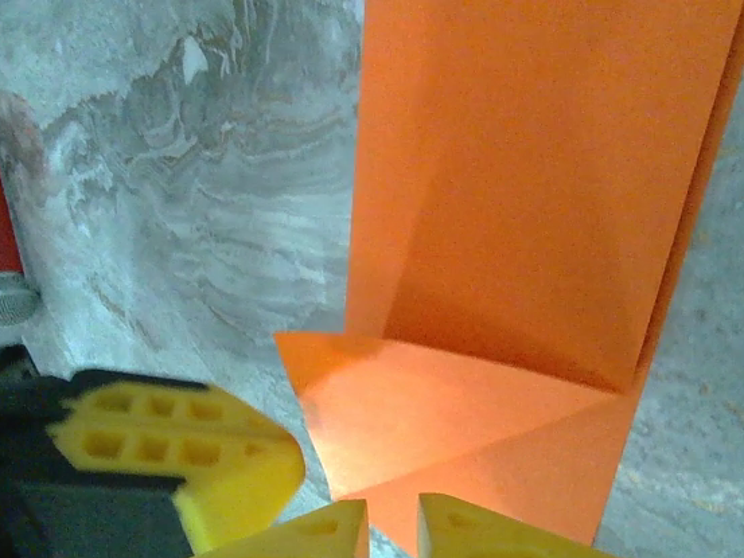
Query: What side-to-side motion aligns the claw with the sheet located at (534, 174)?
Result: Relative to the jaws, the side-to-side position of the sheet is 34 millimeters to the right.
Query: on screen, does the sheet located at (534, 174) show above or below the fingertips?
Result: In the shot, the sheet located at (534, 174) is above the fingertips.
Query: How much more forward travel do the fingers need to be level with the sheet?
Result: For the fingertips to be even with the sheet, the arm must advance 58 millimeters.
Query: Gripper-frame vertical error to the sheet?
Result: In the eye-in-hand camera, the up/down gap between the gripper's aim and the sheet is 51 millimeters up.
